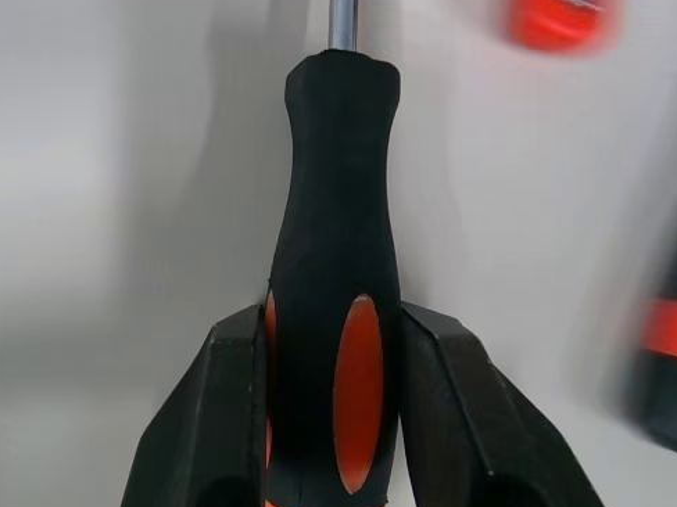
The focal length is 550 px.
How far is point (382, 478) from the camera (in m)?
0.090
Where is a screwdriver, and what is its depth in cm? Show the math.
Location: (333, 280)
Endpoints: (268, 292), (398, 292)
Apparent size = 398 - 268 = 130 px
Physical size ≈ 2.1 cm
Depth = focal length · physical size / apparent size = 550 · 2.1 / 130 = 8.9 cm
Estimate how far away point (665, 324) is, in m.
0.114
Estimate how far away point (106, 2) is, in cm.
9.4
